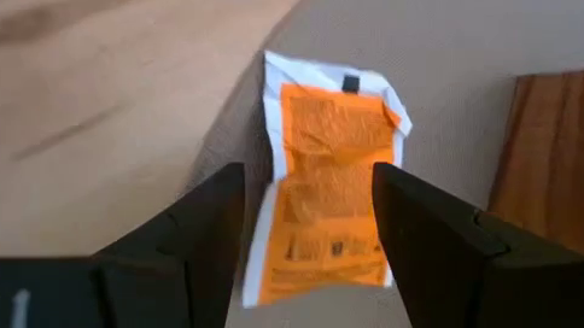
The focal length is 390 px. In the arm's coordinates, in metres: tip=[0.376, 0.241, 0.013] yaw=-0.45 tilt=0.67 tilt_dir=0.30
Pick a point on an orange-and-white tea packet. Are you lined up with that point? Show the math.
Orange-and-white tea packet: pixel (331, 174)
Spot straight below the gripper: (288, 179)
Gap right in the image ≈ 0.016 m
Gap up in the image ≈ 0.001 m
Image right, in the arm's axes = (cos(yaw), sin(yaw)) = (cos(-0.45), sin(-0.45)) = (0.900, -0.435)
Image up, in the arm's axes = (-sin(yaw), cos(yaw)) = (0.435, 0.900)
Move = gap right × image right + gap up × image up = 0.016 × (0.900, -0.435) + 0.001 × (0.435, 0.900) = (0.015, -0.006) m
Target = tip + move = (0.376, 0.241) + (0.015, -0.006) = (0.391, 0.235) m
Length of the move = √(0.015² + (-0.006)²) = 0.016 m
Lined up (within 0.02 m)? 0.016 < 0.02, so yes
